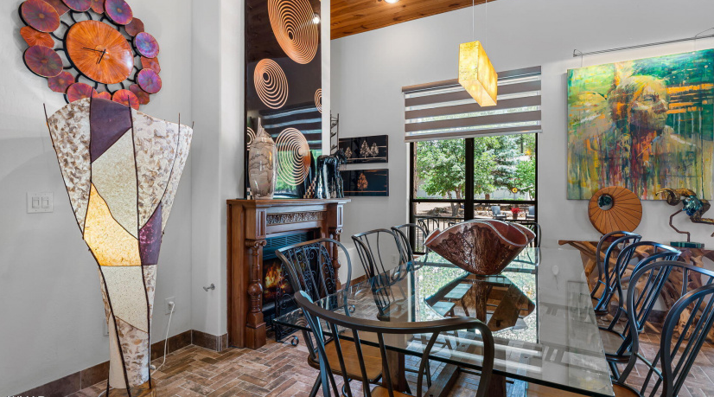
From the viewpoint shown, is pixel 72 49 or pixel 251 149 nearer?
pixel 72 49

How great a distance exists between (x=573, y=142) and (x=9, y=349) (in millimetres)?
4442

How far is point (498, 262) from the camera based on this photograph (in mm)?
1891

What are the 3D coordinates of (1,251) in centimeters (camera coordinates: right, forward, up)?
(-181, 185, -27)

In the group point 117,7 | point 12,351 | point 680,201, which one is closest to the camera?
point 12,351

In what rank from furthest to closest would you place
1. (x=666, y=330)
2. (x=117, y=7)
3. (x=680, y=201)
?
(x=680, y=201), (x=117, y=7), (x=666, y=330)

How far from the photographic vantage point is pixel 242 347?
2.71 m

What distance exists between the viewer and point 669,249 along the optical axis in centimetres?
185

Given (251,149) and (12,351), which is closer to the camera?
(12,351)

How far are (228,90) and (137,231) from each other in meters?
1.32

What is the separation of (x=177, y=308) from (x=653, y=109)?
4298 mm

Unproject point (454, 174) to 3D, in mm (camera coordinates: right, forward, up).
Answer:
(1130, 4349, 280)

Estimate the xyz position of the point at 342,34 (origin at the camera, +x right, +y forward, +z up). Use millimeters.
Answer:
(-192, 4907, 2157)

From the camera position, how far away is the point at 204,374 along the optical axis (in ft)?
7.61

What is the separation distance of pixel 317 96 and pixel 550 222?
264 cm

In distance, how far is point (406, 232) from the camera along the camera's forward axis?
14.7ft

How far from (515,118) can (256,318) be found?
319cm

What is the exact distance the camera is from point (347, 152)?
16.0ft

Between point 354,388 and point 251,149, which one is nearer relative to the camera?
point 354,388

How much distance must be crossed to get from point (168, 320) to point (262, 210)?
1028 mm

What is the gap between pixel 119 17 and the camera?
231 centimetres

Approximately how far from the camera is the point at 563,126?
3.69 metres

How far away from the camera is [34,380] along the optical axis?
1.95m
